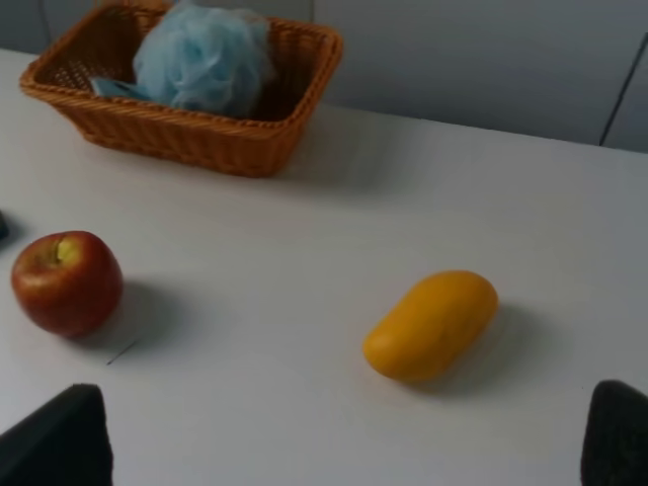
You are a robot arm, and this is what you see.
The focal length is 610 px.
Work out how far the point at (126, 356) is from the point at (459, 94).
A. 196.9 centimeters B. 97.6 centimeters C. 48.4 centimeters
C. 48.4 centimeters
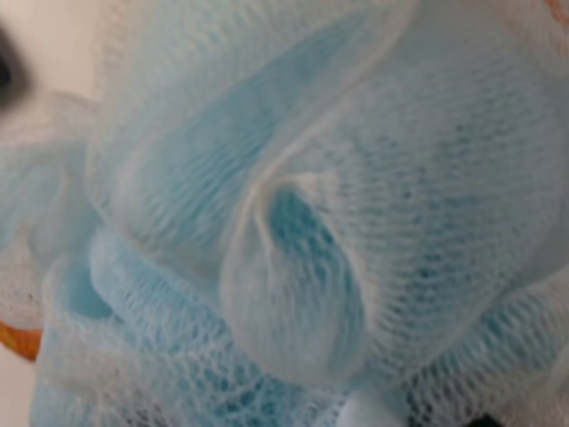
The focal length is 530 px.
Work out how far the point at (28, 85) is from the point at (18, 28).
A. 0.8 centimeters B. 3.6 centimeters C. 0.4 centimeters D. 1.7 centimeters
B. 3.6 centimeters
